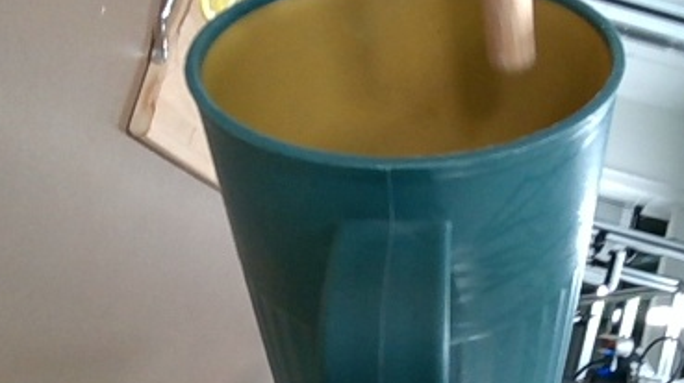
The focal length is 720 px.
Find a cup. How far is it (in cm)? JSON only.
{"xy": [410, 185], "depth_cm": 10.0}
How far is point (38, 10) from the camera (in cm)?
42.4
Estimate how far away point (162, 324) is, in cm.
78.8
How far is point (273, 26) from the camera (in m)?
0.15
